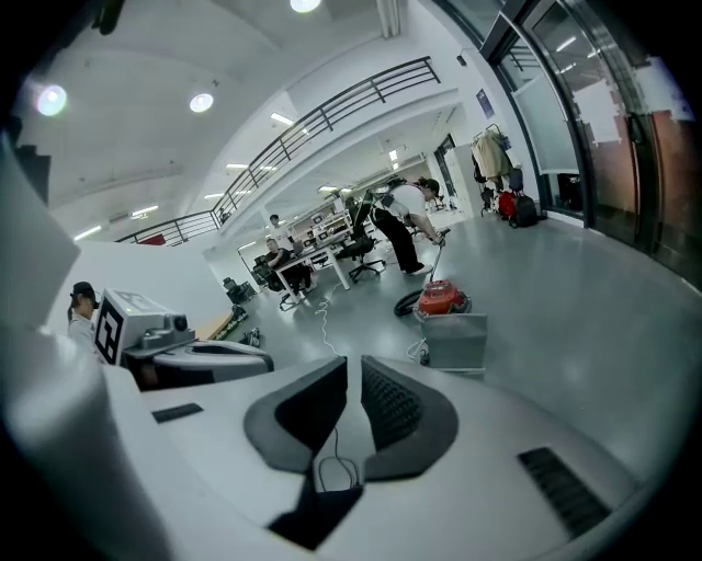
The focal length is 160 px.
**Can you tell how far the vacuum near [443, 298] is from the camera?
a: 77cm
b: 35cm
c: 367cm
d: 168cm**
a: 77cm

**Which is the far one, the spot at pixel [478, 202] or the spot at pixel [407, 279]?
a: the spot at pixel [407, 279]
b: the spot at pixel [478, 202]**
b: the spot at pixel [478, 202]

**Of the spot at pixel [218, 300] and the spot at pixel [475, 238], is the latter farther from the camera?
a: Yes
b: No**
b: No

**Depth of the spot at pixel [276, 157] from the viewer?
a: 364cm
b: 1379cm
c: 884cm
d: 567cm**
a: 364cm

